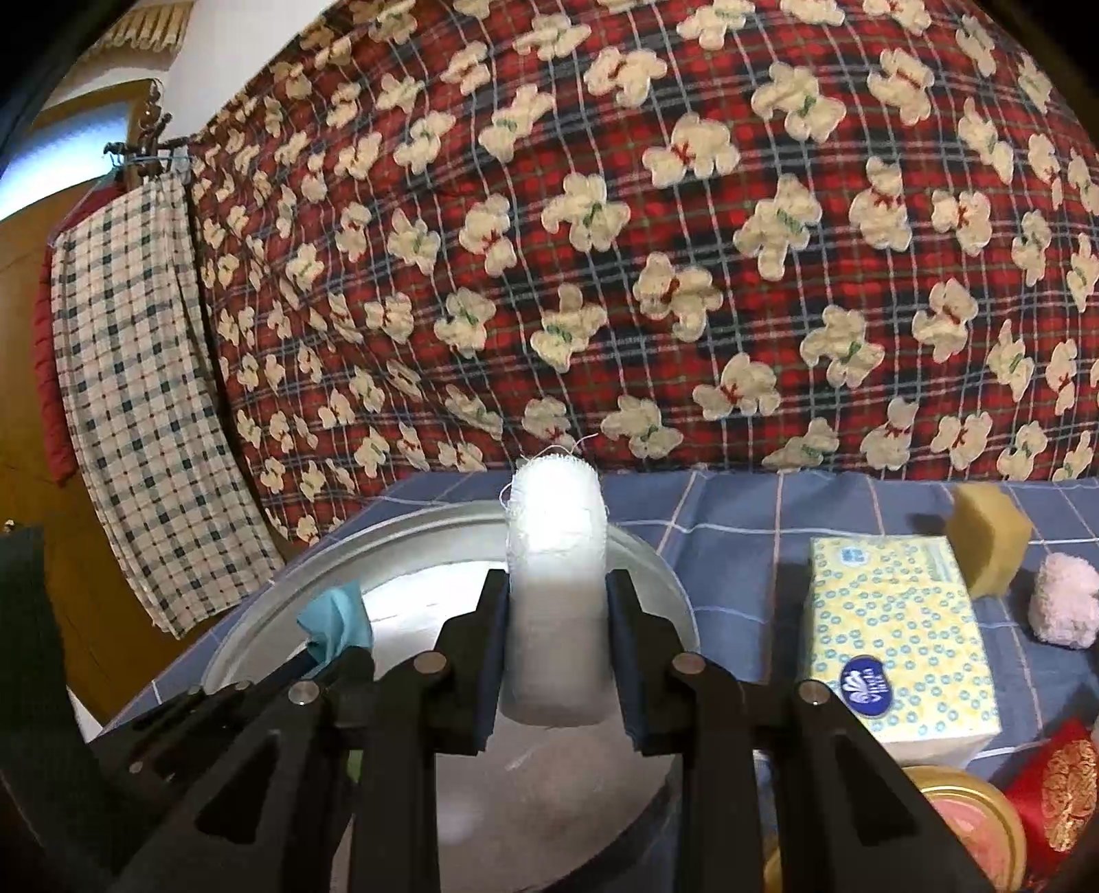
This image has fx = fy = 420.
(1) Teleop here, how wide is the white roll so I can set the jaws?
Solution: ~2.6 cm
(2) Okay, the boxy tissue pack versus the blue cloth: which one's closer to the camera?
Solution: the boxy tissue pack
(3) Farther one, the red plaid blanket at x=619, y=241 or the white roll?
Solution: the red plaid blanket
